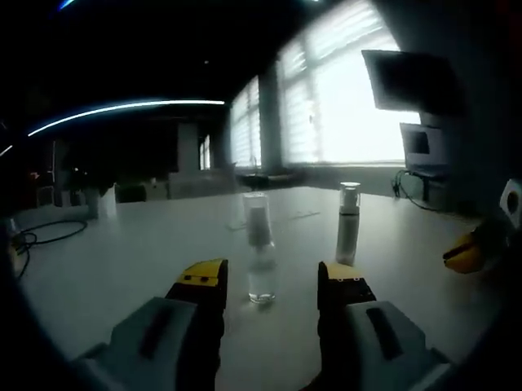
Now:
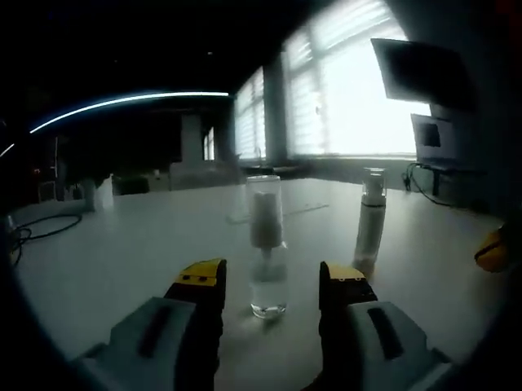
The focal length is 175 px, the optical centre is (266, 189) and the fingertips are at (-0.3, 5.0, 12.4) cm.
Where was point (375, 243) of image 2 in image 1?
[351, 247]
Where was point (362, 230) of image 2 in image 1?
[339, 237]
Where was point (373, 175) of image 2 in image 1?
[348, 189]
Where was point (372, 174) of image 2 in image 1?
[347, 188]
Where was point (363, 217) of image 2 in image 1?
[340, 224]
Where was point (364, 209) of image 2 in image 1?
[341, 218]
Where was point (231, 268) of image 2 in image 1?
[232, 268]
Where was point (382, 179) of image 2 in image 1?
[357, 191]
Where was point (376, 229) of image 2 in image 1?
[351, 235]
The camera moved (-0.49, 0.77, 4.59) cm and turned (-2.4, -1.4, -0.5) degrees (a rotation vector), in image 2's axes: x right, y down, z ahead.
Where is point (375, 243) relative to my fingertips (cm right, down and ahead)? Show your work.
In image 1: (351, 247)
Lens distortion: too large to triangulate
Depth ≈ 17.1 cm
Right of the camera ≈ 13.0 cm
Down from the camera ≈ 6.5 cm
Offset = (right, down, depth) − fingertips = (13.0, 6.5, 17.1) − (-0.3, 5.0, 12.4) = (13.3, 1.5, 4.7) cm
Between the fingers? no
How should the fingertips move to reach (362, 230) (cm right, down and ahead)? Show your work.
In image 1: (339, 237)
Lens distortion: too large to triangulate
Depth ≈ 18.1 cm
Right of the camera ≈ 11.5 cm
Down from the camera ≈ 5.0 cm
Offset = (right, down, depth) − fingertips = (11.5, 5.0, 18.1) − (-0.3, 5.0, 12.4) = (11.8, 0.0, 5.7) cm
Between the fingers? no
